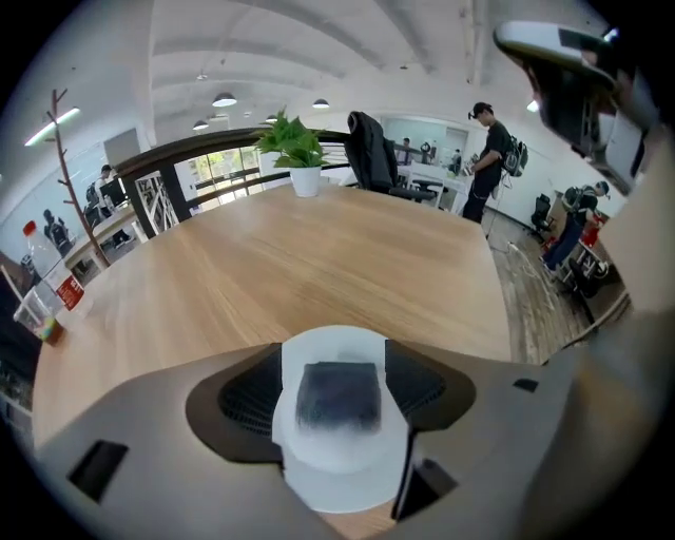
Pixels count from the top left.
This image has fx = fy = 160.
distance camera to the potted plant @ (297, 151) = 42.5 cm
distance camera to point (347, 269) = 24.2 cm
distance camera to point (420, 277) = 23.1 cm
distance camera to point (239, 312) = 17.6 cm
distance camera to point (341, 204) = 46.6 cm
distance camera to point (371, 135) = 86.5 cm
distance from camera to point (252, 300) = 19.1 cm
